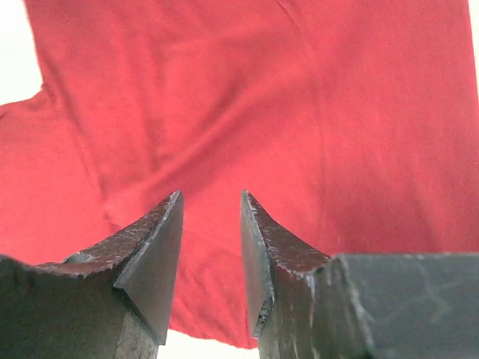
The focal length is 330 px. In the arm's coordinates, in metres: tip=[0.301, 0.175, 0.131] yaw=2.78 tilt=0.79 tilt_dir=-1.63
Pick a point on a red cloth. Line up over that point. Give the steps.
Red cloth: pixel (311, 86)
Going straight down, the gripper lands at: (257, 164)
Offset right in the picture ≈ 0.038 m
Offset up in the picture ≈ 0.059 m
Picture right, in the arm's axes = (cos(yaw), sin(yaw)) = (cos(2.78), sin(2.78)) = (-0.935, 0.354)
Picture up, in the arm's axes = (-sin(yaw), cos(yaw)) = (-0.354, -0.935)
Move = offset right × picture right + offset up × picture up = 0.038 × (-0.935, 0.354) + 0.059 × (-0.354, -0.935) = (-0.056, -0.042) m
Target = tip + move = (0.301, 0.175) + (-0.056, -0.042) = (0.245, 0.133) m
Distance to move = √((-0.056)² + (-0.042)²) = 0.070 m
Lined up before the move (within 0.02 m)? 0.070 ≥ 0.02, so no
